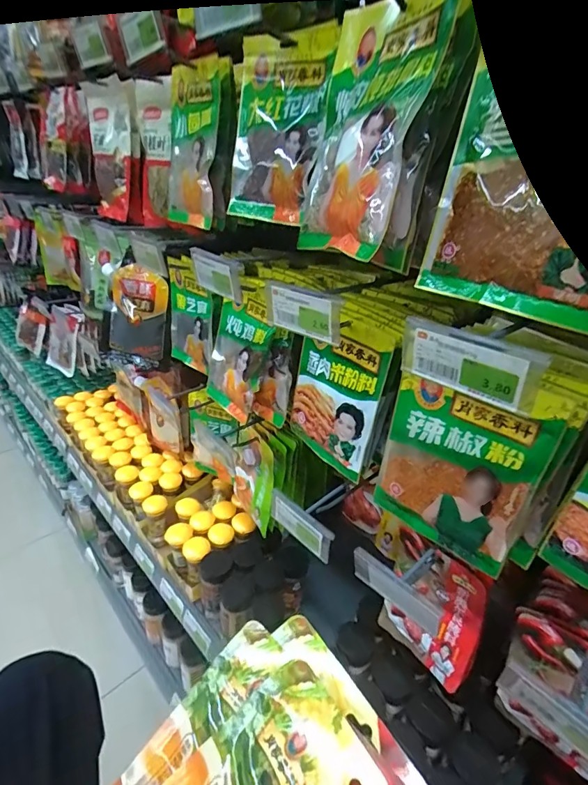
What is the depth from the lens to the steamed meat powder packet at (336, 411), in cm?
49.2
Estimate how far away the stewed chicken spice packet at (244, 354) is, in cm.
56.5
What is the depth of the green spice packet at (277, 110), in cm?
42.9
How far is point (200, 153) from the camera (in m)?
0.528
